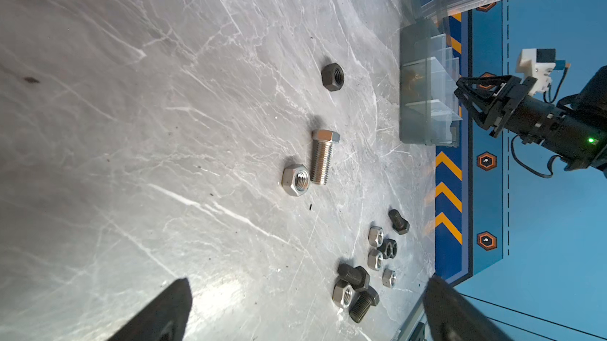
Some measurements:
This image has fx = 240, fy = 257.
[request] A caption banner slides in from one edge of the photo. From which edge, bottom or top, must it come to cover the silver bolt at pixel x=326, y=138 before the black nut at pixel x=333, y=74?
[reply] bottom
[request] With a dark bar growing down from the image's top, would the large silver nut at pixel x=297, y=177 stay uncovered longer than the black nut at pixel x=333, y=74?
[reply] yes
